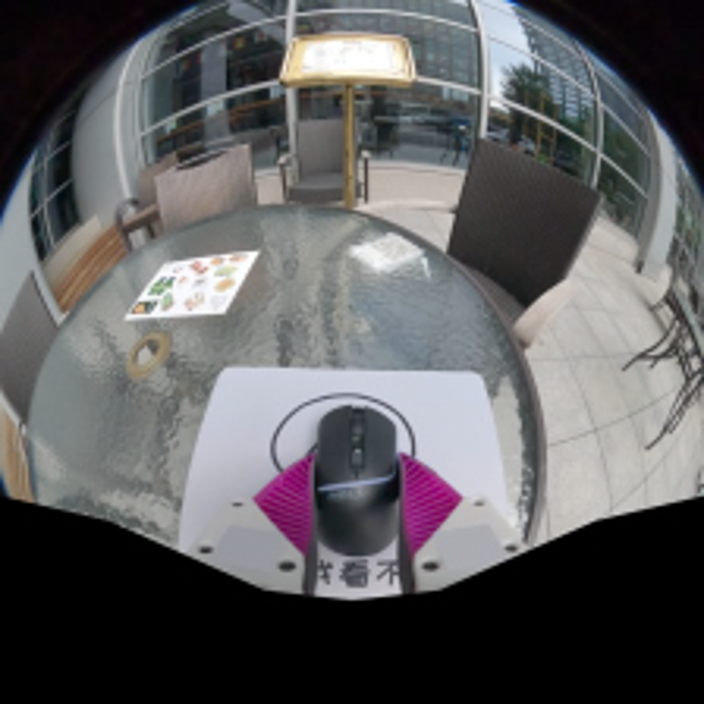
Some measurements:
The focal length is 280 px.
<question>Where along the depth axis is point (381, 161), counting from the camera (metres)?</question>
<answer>Along the camera's viewing axis, point (381, 161) is 2.127 metres out.</answer>
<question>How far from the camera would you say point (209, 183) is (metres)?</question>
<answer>The depth of point (209, 183) is 0.944 metres.</answer>
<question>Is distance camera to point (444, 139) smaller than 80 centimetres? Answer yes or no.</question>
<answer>no</answer>
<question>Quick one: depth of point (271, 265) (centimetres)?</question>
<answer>The distance between the lens and point (271, 265) is 38.8 centimetres.</answer>
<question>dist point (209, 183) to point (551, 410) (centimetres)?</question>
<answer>The distance separating point (209, 183) and point (551, 410) is roughly 191.4 centimetres.</answer>
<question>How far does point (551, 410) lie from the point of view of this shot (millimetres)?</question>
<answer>Measured from the camera, point (551, 410) is 1033 millimetres away.</answer>
